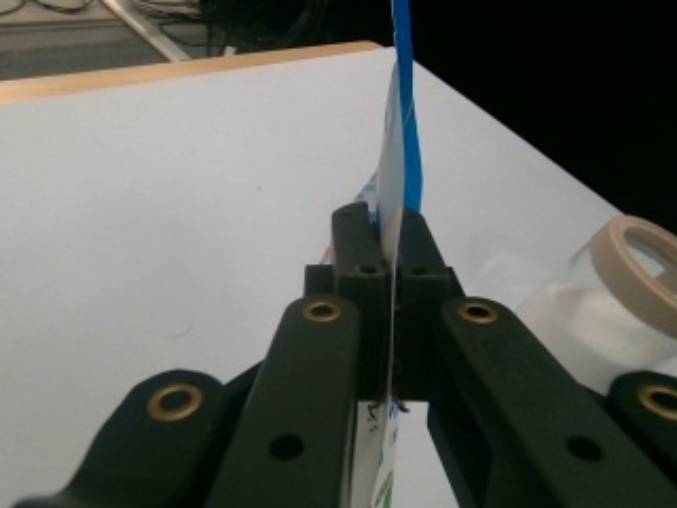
* **the jar distance from viewpoint:** 9.0 inches
* **deeper object, the surface at column 379, row 282 vs the surface at column 445, row 208:** The surface at column 445, row 208
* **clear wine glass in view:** No
